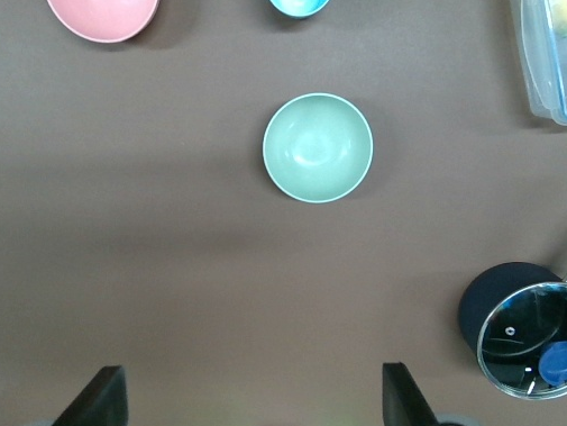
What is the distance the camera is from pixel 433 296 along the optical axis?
0.635m

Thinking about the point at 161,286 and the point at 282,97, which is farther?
the point at 161,286

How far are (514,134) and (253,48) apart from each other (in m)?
0.362

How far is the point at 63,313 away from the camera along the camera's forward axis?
655mm

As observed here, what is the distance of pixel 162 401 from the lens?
2.269 ft

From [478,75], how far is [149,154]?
0.446 metres

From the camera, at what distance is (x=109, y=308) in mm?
653

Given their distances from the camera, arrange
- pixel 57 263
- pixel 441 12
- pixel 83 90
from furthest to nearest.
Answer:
pixel 57 263 → pixel 83 90 → pixel 441 12

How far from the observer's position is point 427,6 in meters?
0.534

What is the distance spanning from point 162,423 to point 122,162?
1.393 feet

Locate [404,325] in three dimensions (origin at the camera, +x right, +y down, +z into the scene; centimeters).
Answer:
(18.1, 16.8, 64.8)

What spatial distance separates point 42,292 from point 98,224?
14.4 centimetres

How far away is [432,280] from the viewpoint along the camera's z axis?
24.75 inches

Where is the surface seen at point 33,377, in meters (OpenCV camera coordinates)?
(-0.398, 0.261, 0.687)

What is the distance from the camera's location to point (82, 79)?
569 mm

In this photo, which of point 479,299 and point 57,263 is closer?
point 479,299

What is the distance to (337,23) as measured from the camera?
544mm

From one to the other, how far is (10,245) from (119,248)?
161 millimetres

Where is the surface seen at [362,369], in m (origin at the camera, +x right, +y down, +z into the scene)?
(0.121, 0.240, 0.669)

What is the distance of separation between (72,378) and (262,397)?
0.302m

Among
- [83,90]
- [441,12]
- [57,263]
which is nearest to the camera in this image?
[441,12]

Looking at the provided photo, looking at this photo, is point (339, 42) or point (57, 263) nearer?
point (339, 42)

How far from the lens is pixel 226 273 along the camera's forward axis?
24.99 inches
